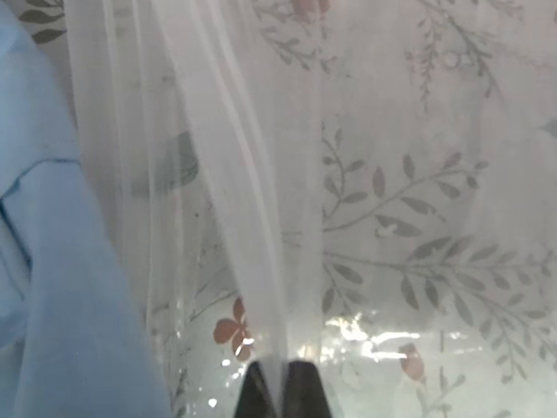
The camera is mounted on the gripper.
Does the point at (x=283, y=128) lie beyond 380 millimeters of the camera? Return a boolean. false
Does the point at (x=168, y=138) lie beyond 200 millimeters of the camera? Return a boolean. false
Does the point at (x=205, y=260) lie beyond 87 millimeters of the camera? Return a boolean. true
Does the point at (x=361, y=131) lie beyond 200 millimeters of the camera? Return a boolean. false
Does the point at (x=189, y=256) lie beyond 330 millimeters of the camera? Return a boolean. false
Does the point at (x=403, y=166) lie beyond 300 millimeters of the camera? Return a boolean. false
